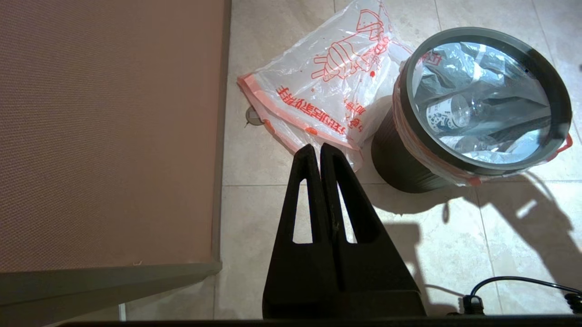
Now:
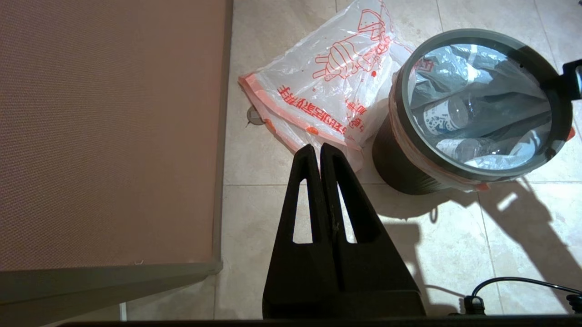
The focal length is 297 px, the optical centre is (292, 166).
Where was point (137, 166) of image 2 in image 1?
[135, 167]
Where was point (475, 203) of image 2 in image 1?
[473, 202]
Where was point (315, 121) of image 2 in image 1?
[314, 122]
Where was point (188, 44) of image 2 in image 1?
[186, 45]
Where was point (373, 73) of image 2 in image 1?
[372, 74]
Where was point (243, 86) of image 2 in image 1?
[242, 86]
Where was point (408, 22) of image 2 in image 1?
[407, 21]
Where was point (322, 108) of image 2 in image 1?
[320, 108]
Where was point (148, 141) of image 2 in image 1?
[147, 142]
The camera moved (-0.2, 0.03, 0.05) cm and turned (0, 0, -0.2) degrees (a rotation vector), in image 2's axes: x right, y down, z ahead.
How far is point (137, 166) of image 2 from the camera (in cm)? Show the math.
In image 1: (135, 167)
Lens distortion: small
Corrected for the turn = (135, 167) rotated by (0, 0, 0.2) degrees = (135, 166)
Shift in x = 135 - 137 = -2 px, too small to triangulate
Depth ~ 31.2 cm
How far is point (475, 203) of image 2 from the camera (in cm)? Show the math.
In image 1: (473, 202)
Lens distortion: small
Corrected for the turn = (473, 202) rotated by (0, 0, 0.2) degrees = (473, 203)
Shift in x = 473 - 475 = -2 px, too small to triangulate
Depth ~ 69.4 cm
